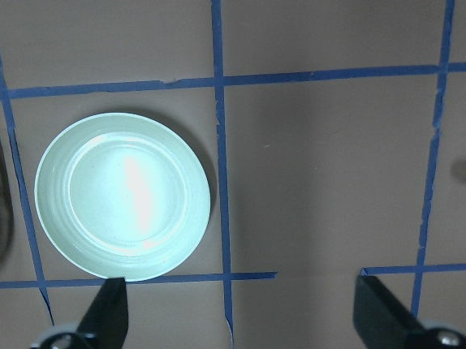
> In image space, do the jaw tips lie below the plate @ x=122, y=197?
yes
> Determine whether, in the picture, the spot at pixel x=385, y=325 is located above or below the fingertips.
below
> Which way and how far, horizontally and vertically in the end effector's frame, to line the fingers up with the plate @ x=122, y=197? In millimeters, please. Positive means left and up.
(+122, -25)
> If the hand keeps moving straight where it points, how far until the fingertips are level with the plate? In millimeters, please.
282
